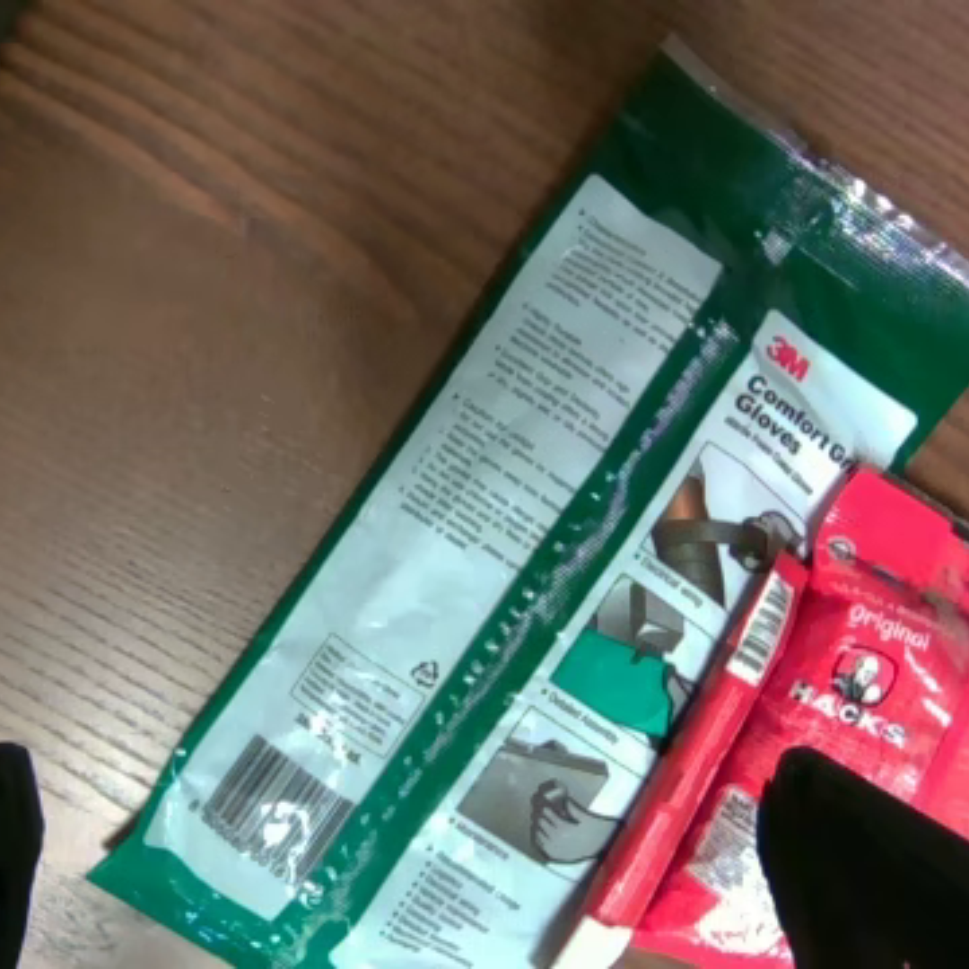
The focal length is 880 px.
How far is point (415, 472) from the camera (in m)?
0.26
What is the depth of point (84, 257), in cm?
26.3
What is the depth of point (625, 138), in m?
0.27
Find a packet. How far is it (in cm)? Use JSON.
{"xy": [730, 337], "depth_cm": 26.3}
